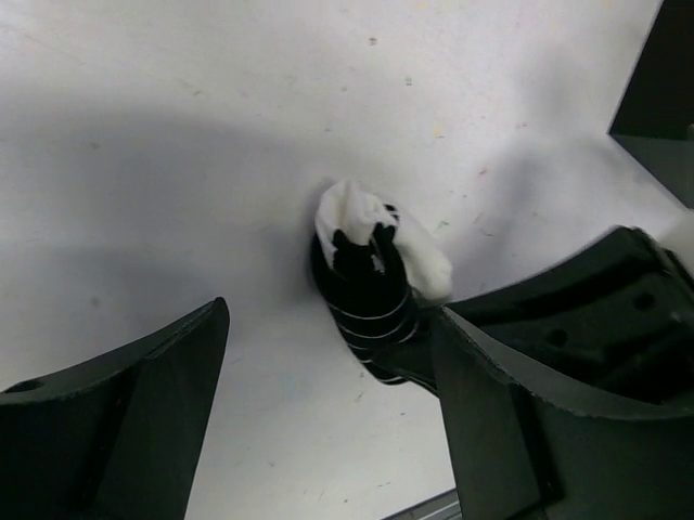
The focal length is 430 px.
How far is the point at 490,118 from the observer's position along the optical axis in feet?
0.754

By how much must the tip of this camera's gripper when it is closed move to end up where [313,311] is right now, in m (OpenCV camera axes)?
(-0.009, 0.005, 0.051)

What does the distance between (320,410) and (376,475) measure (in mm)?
89

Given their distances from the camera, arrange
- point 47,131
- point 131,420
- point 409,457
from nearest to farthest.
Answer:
point 131,420 → point 47,131 → point 409,457

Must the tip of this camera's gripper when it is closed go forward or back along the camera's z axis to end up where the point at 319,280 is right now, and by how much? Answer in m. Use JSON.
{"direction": "forward", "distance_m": 0.033}

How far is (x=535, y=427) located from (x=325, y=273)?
12.0 centimetres

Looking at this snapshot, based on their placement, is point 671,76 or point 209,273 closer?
point 209,273

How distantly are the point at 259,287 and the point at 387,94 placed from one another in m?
0.100

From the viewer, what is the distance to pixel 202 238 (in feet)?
0.514

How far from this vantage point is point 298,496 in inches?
9.40

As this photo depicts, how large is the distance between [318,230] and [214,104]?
0.062 m

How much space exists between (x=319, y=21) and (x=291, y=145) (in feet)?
0.152

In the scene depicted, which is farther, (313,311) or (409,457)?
(409,457)

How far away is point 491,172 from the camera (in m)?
0.246

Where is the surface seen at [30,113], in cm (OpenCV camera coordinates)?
(-8.7, -4.1, 11.6)

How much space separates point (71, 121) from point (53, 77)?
0.039 ft

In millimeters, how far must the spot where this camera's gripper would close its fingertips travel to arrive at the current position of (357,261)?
30

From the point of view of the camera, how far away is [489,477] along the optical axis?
8.8 cm

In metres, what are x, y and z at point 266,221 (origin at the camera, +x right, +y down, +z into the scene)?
(-0.032, -0.017, 0.170)

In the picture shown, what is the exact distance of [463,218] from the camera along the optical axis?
244 mm

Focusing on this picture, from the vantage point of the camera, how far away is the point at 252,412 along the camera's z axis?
0.651 ft

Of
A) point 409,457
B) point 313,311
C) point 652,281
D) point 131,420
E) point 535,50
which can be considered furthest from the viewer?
point 409,457

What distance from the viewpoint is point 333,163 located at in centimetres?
18.0

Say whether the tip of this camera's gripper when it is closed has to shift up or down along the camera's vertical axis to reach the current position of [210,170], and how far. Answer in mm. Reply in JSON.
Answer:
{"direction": "up", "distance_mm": 50}

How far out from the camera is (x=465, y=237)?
0.251 m

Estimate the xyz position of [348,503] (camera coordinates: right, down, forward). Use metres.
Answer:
(0.002, 0.154, 0.270)

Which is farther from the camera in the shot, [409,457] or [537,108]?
[409,457]
